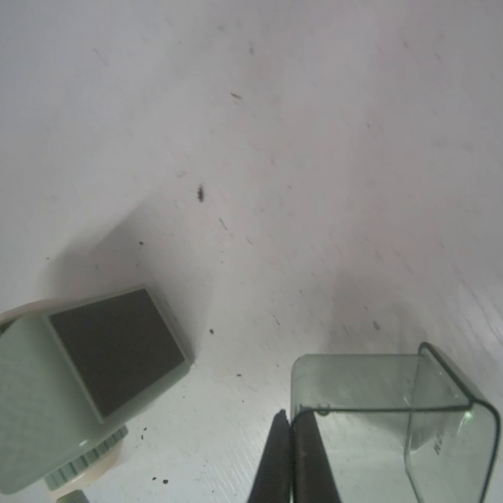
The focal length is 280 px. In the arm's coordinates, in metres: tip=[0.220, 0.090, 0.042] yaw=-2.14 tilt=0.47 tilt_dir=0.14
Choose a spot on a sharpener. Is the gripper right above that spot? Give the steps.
Sharpener: at (64, 392)
Spot straight below the gripper: (301, 377)
Gap right in the picture: about -0.073 m
Gap up in the picture: about 0.007 m (as if seen from straight overhead; perspective puts the point's pixel below the landing spot)
Picture right, in the arm's axes = (cos(yaw), sin(yaw)) = (cos(-2.14), sin(-2.14)) = (-0.539, -0.842)
Picture up, in the arm's axes = (-sin(yaw), cos(yaw)) = (0.842, -0.539)
Move = gap right * picture right + gap up * picture up = -0.073 * (-0.539, -0.842) + 0.007 * (0.842, -0.539) = (0.045, 0.058) m
New position = tip + move = (0.220, 0.090) + (0.045, 0.058) = (0.265, 0.148) m
Distance to move = sqrt(0.045^2 + 0.058^2) = 0.073 m
Lined up (within 0.02 m)? 0.073 >= 0.02, so no
